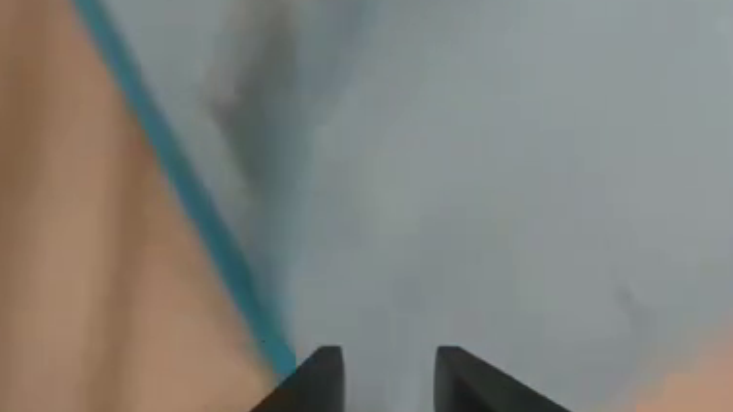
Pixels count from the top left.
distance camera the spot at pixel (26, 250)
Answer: 5.3 inches
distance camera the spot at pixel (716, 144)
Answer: 7.3 inches
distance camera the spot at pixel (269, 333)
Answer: 5.5 inches
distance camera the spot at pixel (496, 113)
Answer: 6.8 inches
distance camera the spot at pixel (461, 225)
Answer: 6.2 inches
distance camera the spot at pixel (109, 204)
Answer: 5.6 inches
